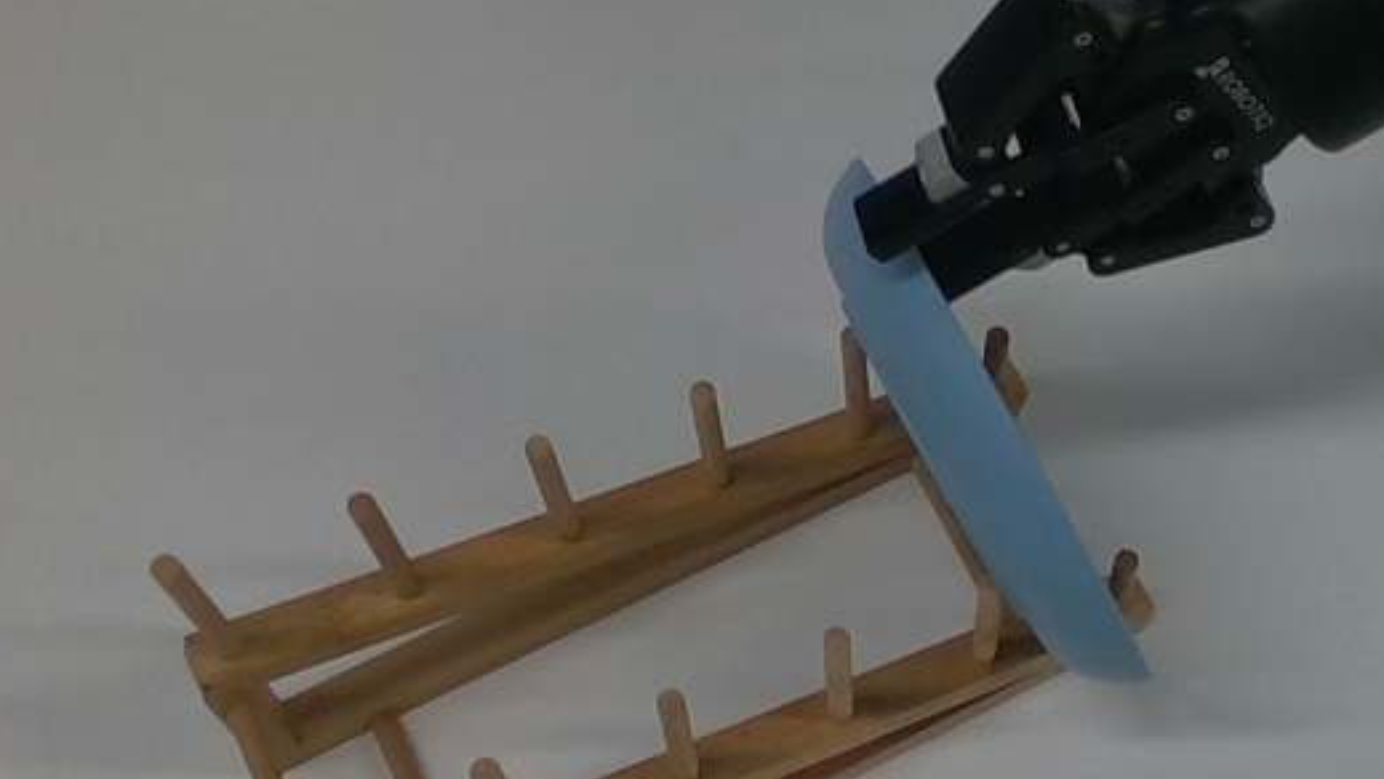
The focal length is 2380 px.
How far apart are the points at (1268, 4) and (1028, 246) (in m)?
0.111
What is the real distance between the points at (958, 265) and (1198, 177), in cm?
7.8
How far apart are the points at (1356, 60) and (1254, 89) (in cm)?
4.2
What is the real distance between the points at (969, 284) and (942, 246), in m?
0.016
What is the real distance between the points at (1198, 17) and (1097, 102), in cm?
3.9
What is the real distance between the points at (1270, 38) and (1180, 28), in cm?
2.5
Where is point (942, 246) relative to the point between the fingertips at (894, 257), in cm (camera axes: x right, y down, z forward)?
1.4, -0.4, 1.1
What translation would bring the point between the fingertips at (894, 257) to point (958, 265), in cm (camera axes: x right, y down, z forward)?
1.9, 0.2, 0.6
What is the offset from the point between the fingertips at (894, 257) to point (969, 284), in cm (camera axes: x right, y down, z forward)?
2.2, 0.8, 0.3
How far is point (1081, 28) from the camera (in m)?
0.621
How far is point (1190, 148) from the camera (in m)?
0.676
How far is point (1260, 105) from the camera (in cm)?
67.4
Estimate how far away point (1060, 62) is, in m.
0.630
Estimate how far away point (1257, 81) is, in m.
0.664
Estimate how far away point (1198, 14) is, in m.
0.636
